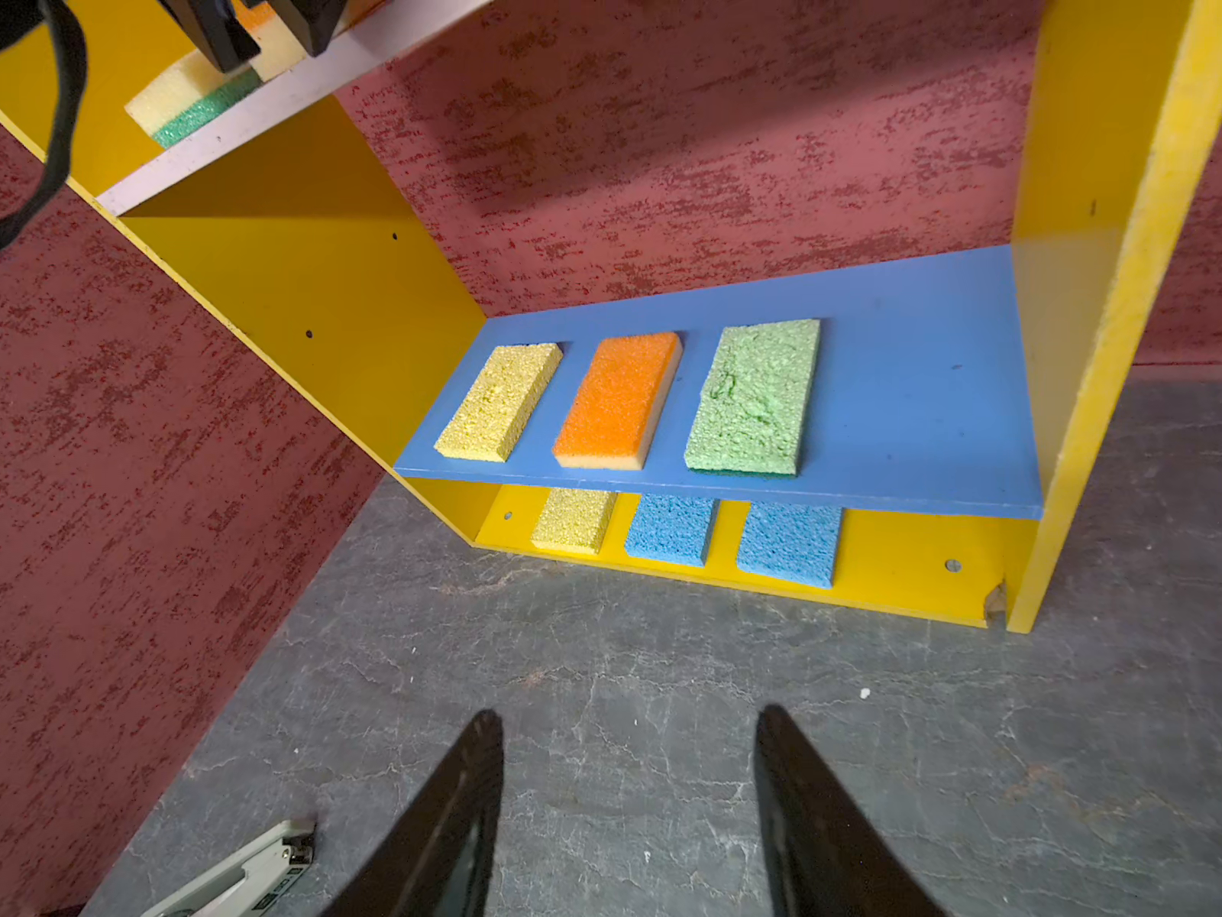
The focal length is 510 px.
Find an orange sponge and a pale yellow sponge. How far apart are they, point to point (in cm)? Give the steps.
Orange sponge: pixel (612, 422), depth: about 37.7 cm
Pale yellow sponge: pixel (489, 422), depth: about 44.4 cm
Gap in the image plane: about 10.7 cm
Depth gap = 44.4 - 37.7 = 6.7 cm
Distance = sqrt(gap in the image plane^2 + depth gap^2) = sqrt(10.7^2 + 6.7^2) = 12.6 cm
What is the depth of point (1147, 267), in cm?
15.6
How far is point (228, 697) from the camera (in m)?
0.664
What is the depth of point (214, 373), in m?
0.626
